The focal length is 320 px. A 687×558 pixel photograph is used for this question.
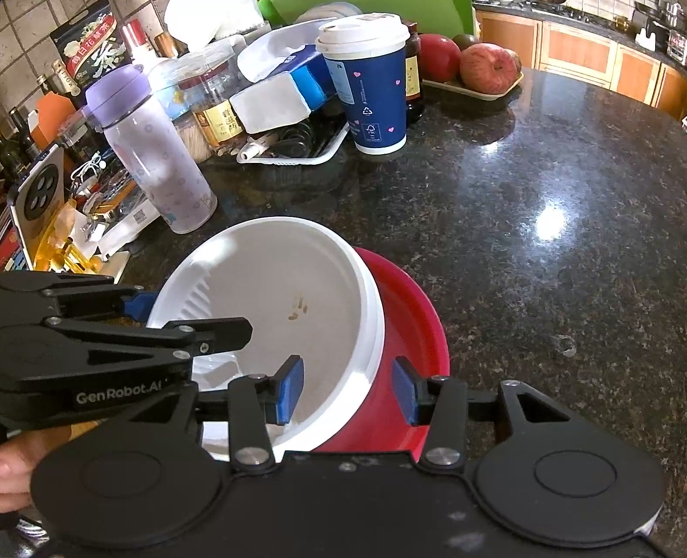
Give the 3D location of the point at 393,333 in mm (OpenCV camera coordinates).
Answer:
(33, 36, 211)

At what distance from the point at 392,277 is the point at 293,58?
28.3cm

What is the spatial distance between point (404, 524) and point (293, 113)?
13.96 inches

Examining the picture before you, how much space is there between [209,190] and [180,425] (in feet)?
1.062

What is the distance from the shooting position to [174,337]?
12.4cm

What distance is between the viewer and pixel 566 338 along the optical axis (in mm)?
194

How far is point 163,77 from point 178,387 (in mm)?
412

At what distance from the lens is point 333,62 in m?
0.255

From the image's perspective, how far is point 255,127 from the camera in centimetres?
35.0

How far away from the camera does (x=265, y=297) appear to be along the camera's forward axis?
0.664 ft

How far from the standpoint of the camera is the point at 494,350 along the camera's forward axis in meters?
0.203

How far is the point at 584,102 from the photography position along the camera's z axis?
1.180ft

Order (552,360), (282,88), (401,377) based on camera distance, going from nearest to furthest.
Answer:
(401,377), (552,360), (282,88)

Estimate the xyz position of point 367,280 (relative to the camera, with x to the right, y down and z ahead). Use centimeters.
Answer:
(1.0, 0.0, 13.1)

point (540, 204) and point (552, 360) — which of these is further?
point (540, 204)

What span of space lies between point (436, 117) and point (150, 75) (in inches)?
15.37

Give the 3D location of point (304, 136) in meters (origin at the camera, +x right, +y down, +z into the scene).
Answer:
(-0.043, -0.156, 0.332)

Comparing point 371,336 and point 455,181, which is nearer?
point 371,336

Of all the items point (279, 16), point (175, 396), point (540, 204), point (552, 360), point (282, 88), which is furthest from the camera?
point (279, 16)

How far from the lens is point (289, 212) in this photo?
0.318 metres

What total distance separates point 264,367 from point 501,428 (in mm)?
156

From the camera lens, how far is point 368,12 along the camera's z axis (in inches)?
18.28
